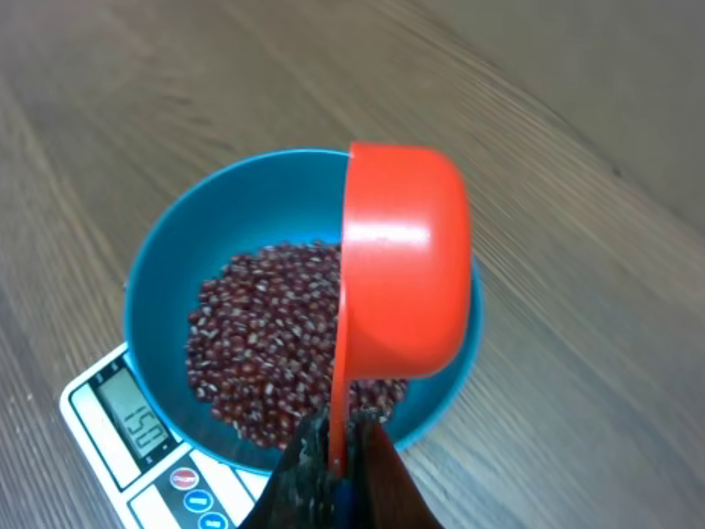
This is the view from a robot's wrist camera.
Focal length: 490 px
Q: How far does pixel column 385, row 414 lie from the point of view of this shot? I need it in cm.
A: 25.9 centimetres.
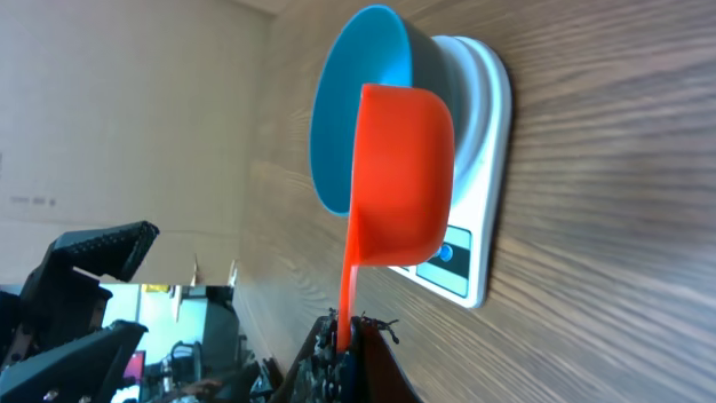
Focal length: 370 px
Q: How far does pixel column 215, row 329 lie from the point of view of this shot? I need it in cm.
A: 361.3 centimetres.
